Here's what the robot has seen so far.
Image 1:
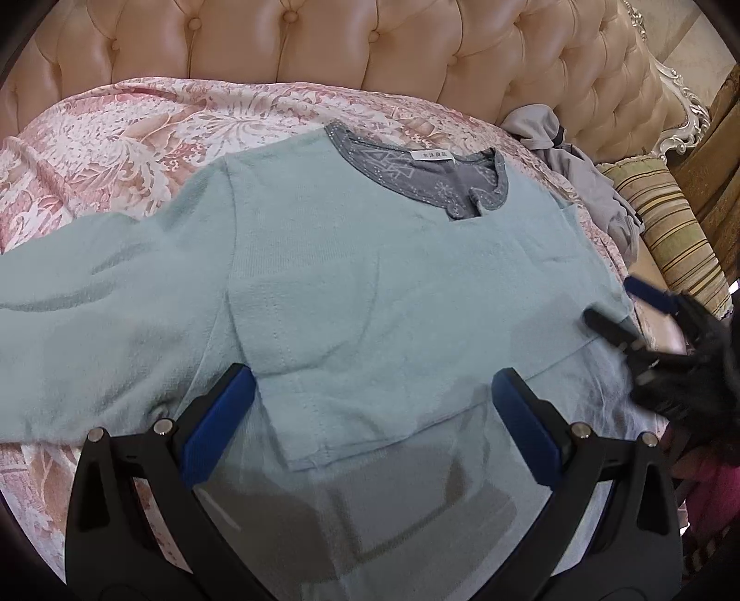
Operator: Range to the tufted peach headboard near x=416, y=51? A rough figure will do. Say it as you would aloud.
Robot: Three hundred twenty-six millimetres
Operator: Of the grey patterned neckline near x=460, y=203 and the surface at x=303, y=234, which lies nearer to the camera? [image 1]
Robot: The surface at x=303, y=234
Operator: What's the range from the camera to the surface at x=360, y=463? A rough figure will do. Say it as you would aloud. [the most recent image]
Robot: Ninety-five millimetres
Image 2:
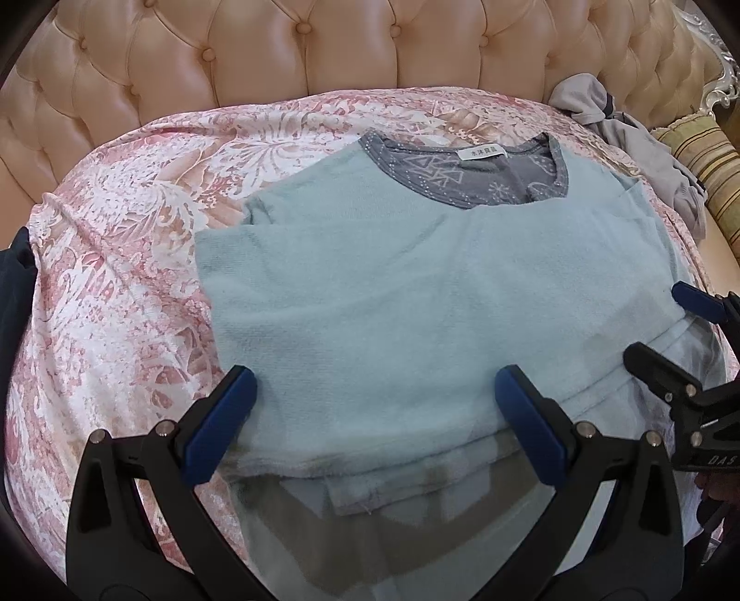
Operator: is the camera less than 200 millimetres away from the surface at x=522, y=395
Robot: Yes
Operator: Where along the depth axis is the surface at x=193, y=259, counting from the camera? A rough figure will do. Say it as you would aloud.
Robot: One hundred sixty-four millimetres
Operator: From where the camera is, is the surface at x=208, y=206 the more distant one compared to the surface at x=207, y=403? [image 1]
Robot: Yes
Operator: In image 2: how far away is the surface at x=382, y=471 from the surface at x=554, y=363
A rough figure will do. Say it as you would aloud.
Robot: Eighty-eight millimetres
